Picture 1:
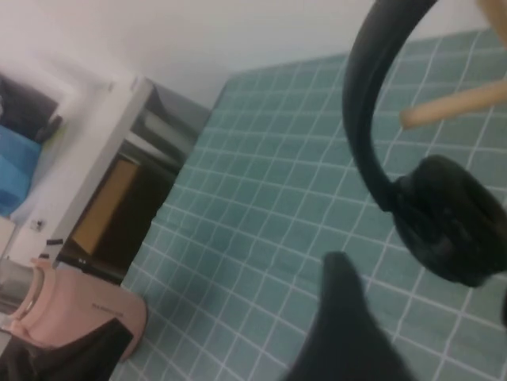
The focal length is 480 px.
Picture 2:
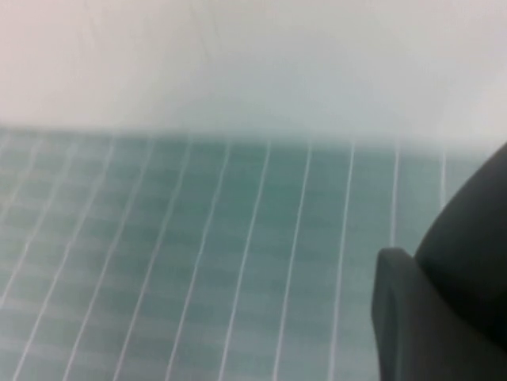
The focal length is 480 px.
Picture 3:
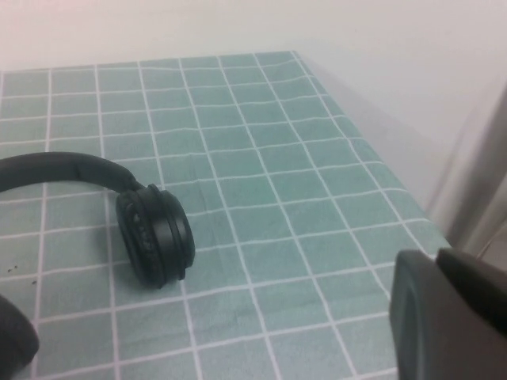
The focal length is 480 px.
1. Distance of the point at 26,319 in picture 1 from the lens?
23.8 in
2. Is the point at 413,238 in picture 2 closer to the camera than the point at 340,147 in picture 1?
yes
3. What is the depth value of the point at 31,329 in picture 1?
24.0 in
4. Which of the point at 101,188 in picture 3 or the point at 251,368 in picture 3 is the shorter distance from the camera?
the point at 251,368 in picture 3
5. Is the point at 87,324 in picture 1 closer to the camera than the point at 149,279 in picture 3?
no
